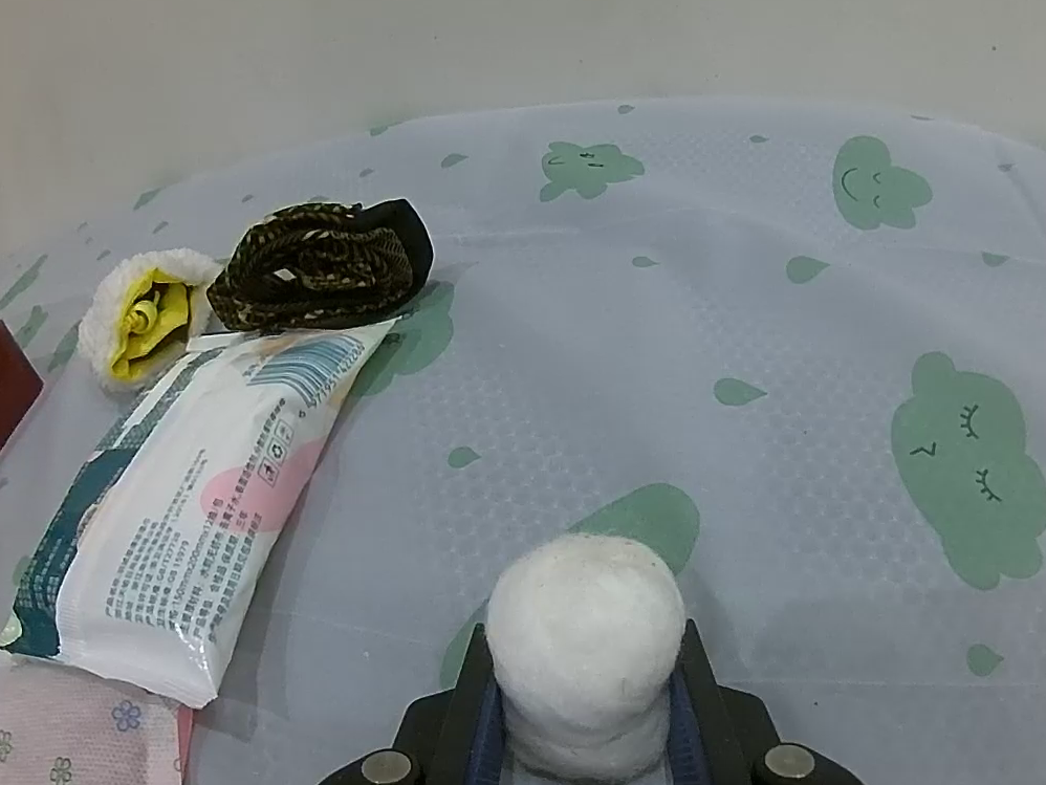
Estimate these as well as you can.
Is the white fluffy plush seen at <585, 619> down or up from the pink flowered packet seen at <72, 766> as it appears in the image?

Up.

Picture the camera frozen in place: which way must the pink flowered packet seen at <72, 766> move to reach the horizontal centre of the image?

Right.

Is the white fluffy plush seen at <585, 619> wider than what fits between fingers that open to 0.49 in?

Yes.

